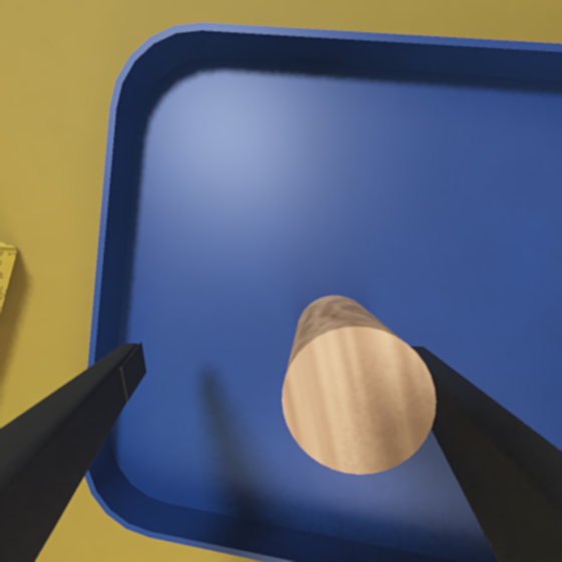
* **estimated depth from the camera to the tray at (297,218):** 15.2 cm.
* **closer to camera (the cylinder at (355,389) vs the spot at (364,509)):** The cylinder at (355,389).
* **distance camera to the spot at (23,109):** 16.6 cm.
